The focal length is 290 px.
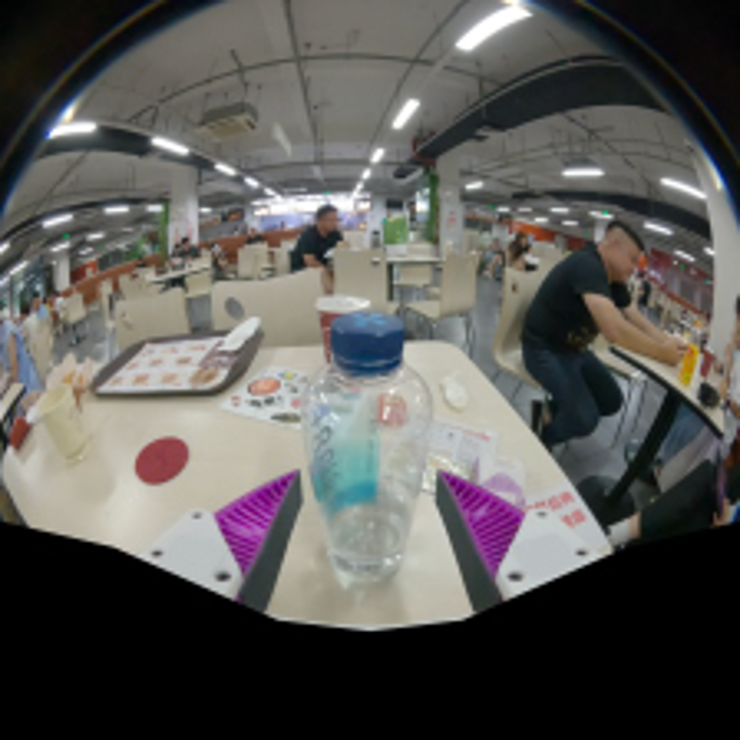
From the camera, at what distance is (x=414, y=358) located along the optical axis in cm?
56.7

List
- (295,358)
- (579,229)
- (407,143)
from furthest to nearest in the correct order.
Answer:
(579,229)
(407,143)
(295,358)

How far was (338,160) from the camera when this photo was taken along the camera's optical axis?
5992 millimetres

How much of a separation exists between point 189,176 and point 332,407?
776.7 centimetres

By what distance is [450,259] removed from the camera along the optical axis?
65.43 inches

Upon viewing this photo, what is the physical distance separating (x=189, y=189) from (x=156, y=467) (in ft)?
24.659

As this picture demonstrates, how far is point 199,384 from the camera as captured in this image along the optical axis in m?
0.445

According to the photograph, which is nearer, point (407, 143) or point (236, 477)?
point (236, 477)

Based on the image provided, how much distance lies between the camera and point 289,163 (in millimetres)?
5823

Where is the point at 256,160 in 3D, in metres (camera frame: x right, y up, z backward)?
(-2.833, 5.097, -5.219)

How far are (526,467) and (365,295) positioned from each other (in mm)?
1596

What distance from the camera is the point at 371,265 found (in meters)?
1.696

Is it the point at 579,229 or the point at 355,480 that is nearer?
the point at 355,480

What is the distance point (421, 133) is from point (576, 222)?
488.0 cm

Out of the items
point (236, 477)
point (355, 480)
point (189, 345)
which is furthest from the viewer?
point (189, 345)

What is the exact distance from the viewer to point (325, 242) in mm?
2366

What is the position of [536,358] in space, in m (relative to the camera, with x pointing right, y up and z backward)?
(0.692, 0.042, -1.071)

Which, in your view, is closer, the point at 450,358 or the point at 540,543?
the point at 540,543

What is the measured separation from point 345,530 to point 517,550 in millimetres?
100

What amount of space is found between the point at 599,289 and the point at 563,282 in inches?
6.84

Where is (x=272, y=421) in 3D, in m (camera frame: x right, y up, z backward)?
(-0.137, -0.073, -0.379)

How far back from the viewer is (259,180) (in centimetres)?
595.6

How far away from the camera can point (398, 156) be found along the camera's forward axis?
242.05 inches
